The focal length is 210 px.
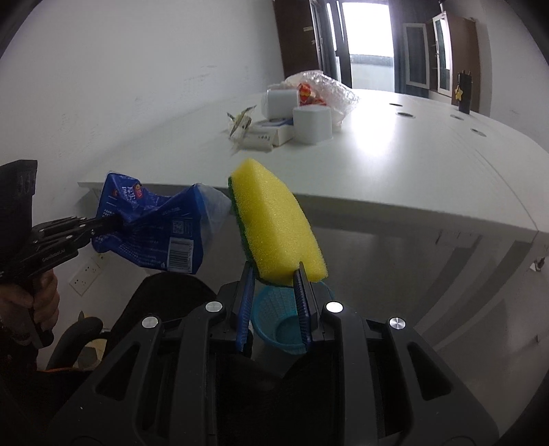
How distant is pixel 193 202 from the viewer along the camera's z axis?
0.163 metres

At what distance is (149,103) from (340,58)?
2934 mm

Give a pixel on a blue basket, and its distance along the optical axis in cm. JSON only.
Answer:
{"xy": [281, 319], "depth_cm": 76.0}

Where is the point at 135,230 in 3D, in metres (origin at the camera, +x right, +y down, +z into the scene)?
(-0.137, 0.012, 0.173)

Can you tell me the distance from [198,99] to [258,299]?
1144 mm

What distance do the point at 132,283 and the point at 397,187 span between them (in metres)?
1.087

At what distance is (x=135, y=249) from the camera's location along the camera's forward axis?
17.6 centimetres

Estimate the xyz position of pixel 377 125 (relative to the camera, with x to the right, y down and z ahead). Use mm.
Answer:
(230, -208, 402)

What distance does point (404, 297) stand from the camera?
0.737 m

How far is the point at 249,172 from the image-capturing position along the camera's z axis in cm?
13.4

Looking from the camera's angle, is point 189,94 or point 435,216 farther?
point 189,94

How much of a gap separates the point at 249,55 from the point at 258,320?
1.903m

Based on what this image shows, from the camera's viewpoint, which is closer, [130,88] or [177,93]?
[130,88]

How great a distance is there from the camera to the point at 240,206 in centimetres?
12.7

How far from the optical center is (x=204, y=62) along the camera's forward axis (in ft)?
3.288

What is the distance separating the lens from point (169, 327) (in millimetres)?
68

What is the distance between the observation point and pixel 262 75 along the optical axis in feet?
5.438

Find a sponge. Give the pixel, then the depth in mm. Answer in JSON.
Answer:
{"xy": [275, 223], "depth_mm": 118}

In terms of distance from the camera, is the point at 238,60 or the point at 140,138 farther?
the point at 238,60
